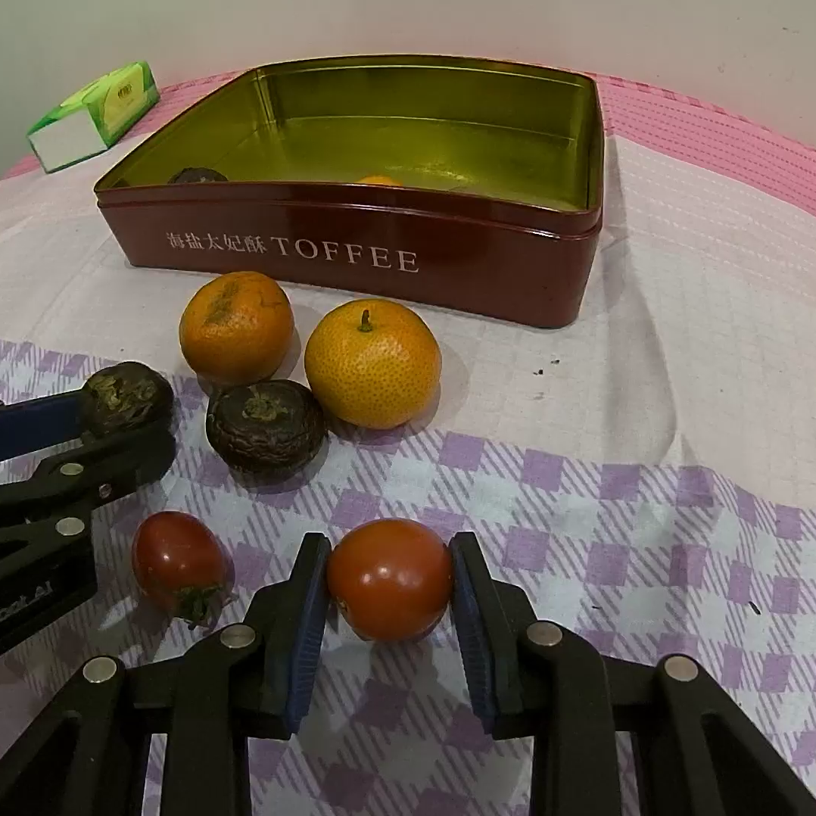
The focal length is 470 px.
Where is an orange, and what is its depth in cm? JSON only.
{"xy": [372, 362], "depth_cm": 13.0}
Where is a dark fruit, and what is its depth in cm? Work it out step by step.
Position in the image: (266, 428)
Edge pixels: (206, 437), (325, 424)
Span in pixels = √((325 − 206)² + (437 − 424)²) = 120 px
True span ≈ 3.6 cm
Depth = focal length × true span ÷ span in pixels = 470 × 3.6 ÷ 120 = 14.1 cm
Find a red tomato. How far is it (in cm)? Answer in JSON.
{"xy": [388, 571], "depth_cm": 10.4}
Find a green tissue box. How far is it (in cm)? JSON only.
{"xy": [81, 127], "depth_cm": 31.5}
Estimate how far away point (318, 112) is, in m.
0.282
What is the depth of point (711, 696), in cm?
5.4
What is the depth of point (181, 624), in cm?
12.6
